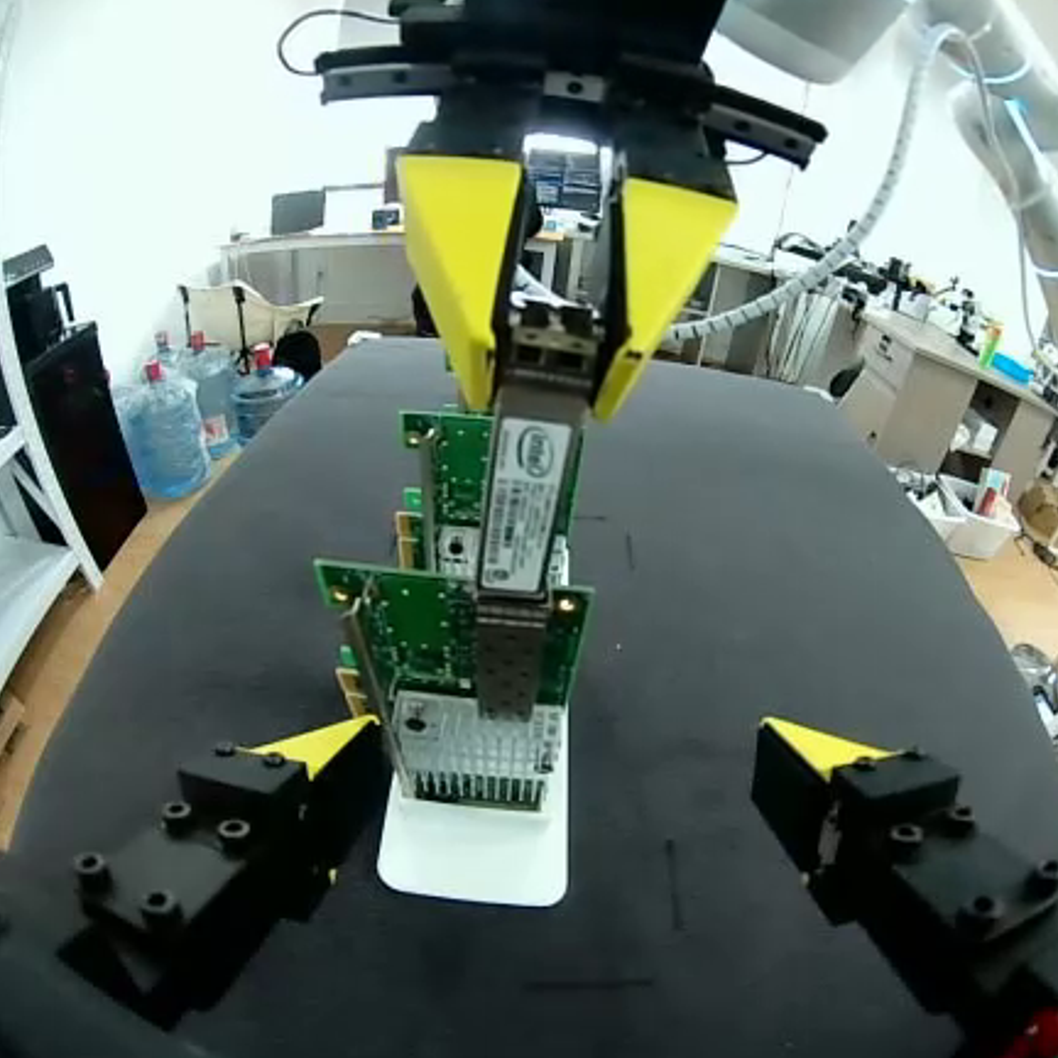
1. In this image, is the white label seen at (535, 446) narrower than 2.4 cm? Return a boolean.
True
